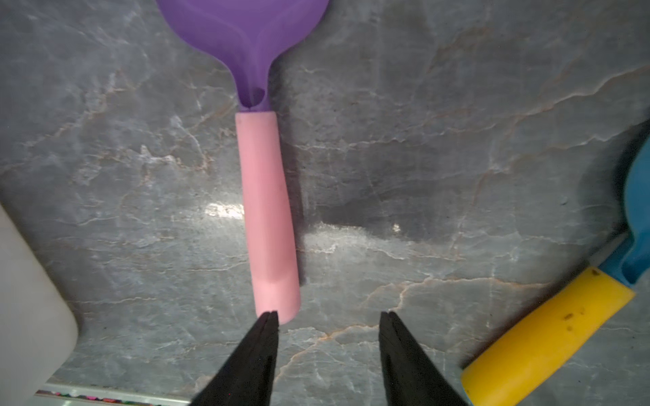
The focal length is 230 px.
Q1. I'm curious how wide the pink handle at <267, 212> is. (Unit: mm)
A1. 22 millimeters

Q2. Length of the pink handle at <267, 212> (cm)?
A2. 10.1 centimeters

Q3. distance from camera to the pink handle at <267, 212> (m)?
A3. 0.106 meters

